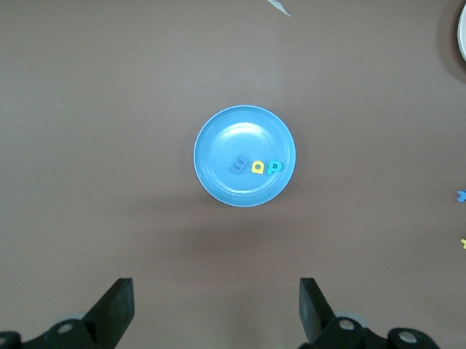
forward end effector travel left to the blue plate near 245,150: 0.406 m.
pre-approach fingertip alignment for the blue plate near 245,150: Right 0.029 m and up 0.080 m.
